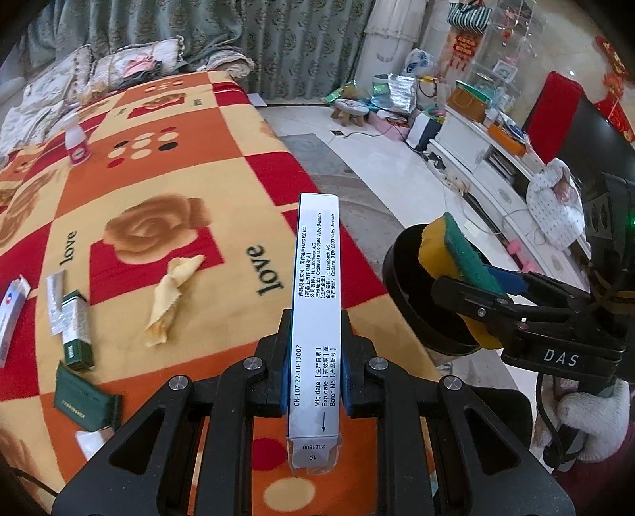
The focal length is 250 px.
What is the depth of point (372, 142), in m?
1.558
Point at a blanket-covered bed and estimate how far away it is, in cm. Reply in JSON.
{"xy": [167, 171], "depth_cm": 29.3}
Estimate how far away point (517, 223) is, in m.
1.092
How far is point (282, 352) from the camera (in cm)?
8.2
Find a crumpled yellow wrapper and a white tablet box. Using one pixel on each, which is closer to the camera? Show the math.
Crumpled yellow wrapper: pixel (173, 298), depth ≈ 17.8 cm
White tablet box: pixel (318, 302), depth ≈ 9.1 cm
Comparison: 9.1 < 17.8
Closer: white tablet box
